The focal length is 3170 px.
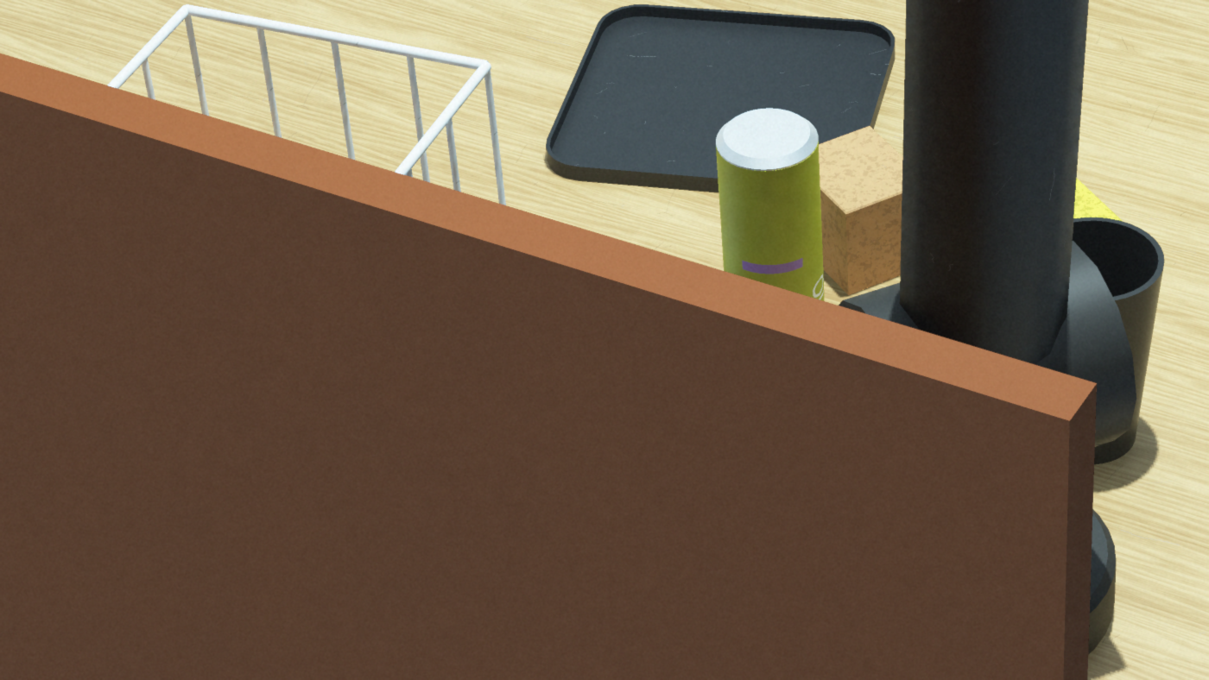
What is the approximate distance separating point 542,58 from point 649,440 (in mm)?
899

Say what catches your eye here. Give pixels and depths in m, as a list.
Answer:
- tray [704,78]: 1.913 m
- box [860,210]: 1.710 m

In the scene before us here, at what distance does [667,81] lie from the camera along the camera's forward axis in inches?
75.33

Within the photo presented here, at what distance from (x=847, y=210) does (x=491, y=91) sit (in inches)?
7.96

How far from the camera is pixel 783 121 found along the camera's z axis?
1643 mm

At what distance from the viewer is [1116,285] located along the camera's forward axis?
1607 mm

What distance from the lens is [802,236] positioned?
5.418ft

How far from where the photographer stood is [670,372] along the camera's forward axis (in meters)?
1.050

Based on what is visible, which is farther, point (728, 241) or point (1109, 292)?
point (728, 241)

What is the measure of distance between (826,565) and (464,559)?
16.4 centimetres

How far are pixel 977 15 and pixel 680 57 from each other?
26.30 inches

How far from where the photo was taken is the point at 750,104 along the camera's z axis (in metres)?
1.888

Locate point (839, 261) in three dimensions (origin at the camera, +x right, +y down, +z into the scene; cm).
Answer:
(12.9, -4.3, 173.6)

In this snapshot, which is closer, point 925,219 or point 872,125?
point 925,219

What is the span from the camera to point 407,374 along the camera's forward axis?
1.124m

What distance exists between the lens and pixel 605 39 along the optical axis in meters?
1.955

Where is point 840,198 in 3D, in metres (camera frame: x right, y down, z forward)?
(0.128, -0.076, 1.717)

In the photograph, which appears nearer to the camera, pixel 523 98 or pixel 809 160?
pixel 809 160
